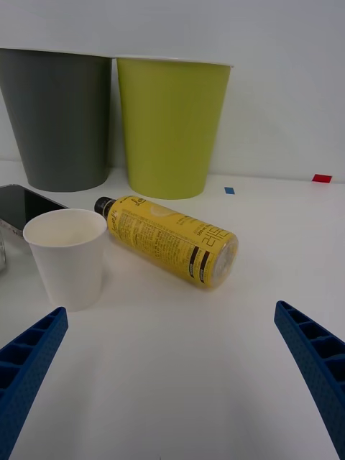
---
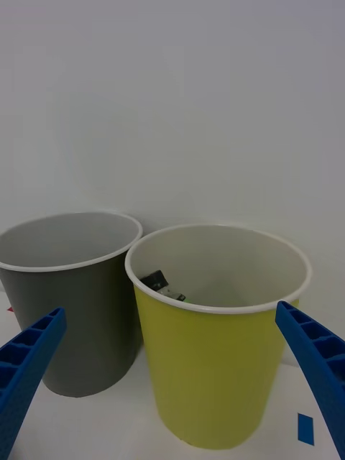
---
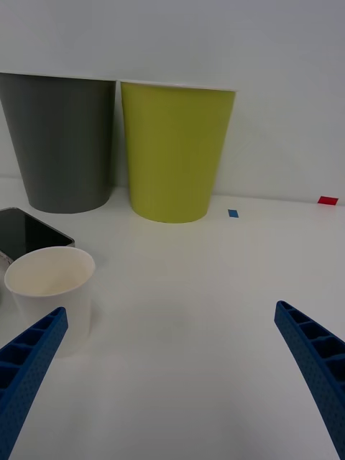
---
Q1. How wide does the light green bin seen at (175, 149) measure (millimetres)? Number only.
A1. 166

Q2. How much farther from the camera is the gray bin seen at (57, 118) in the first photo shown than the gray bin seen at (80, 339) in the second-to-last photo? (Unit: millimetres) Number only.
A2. 96

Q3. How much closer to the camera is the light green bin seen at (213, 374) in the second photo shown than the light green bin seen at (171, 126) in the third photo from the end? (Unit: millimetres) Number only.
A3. 176

